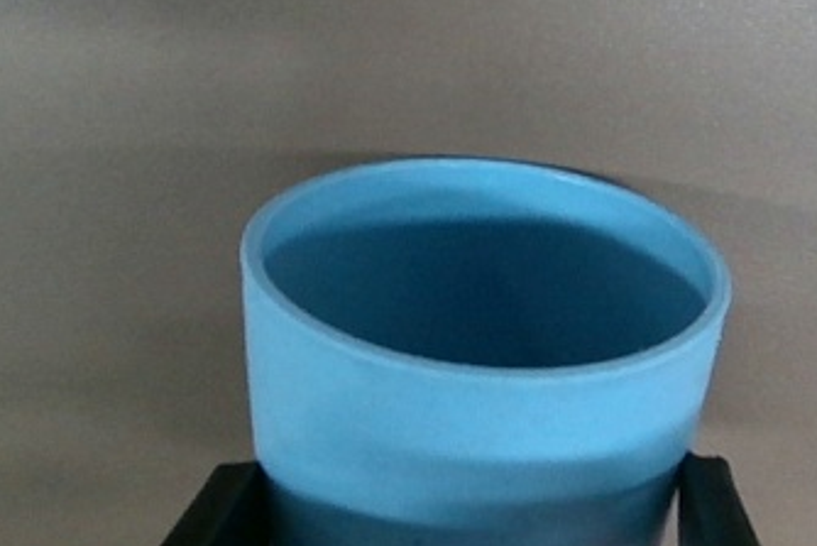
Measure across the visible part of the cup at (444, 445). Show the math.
Physical size ≈ 6.6 cm
Opposite edges: (255, 445), (688, 445)
Apparent size = 688 - 255 = 433 px
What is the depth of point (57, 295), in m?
0.190
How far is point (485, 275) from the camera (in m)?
0.188
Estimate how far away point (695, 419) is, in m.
0.148
